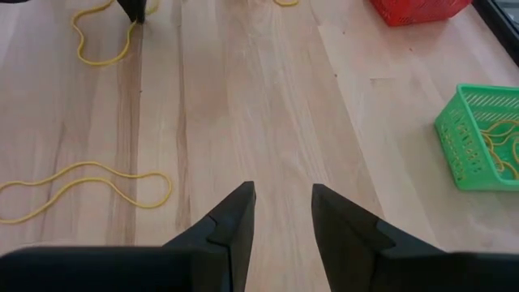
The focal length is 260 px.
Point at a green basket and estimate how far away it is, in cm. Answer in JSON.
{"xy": [482, 105], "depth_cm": 30.2}
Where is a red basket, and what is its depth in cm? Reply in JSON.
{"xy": [402, 12], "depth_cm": 37.1}
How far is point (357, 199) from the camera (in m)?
0.266
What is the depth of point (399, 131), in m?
0.311
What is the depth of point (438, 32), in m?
0.406
